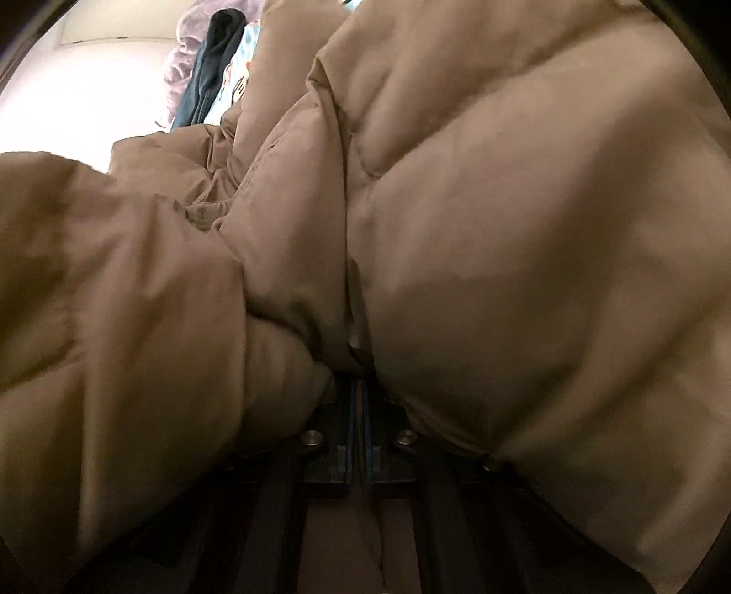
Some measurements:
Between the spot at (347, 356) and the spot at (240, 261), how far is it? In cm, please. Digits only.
4.2
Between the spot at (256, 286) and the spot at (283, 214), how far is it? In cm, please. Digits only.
2.0
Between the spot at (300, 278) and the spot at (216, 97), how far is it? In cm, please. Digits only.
46.9
